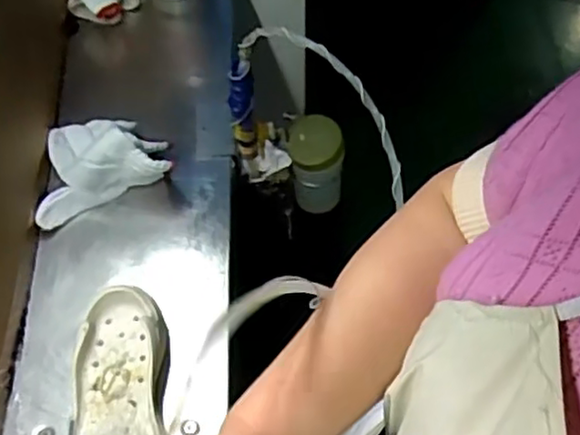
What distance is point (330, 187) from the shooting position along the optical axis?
0.94 metres

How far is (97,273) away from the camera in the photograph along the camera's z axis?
746 millimetres

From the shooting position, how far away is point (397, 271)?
36.6cm

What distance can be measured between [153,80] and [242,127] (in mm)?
227

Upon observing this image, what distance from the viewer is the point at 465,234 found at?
36.3 cm

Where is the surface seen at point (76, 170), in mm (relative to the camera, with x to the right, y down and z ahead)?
(-238, -52, 773)

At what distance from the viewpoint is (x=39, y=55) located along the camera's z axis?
0.84 metres

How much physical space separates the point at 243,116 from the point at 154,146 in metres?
0.11

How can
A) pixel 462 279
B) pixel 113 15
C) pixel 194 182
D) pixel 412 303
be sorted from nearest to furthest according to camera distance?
pixel 462 279, pixel 412 303, pixel 194 182, pixel 113 15

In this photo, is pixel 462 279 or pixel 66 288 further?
pixel 66 288

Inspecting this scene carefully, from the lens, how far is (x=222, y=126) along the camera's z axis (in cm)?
86.9

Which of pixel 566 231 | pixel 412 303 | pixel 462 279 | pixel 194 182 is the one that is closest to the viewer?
pixel 566 231

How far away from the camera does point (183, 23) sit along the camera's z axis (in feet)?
3.39

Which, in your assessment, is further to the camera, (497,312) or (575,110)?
(575,110)

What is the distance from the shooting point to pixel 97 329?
0.69 m

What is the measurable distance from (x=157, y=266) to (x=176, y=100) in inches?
10.29

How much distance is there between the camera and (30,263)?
0.75 m

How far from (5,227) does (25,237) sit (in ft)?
0.09

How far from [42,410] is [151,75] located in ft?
1.63

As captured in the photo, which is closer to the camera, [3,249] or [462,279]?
[462,279]

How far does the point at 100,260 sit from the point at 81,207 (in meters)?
0.08

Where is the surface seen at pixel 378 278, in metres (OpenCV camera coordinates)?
(0.049, 0.034, 0.366)

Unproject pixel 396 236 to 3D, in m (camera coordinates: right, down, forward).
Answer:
(0.061, 0.011, 0.379)
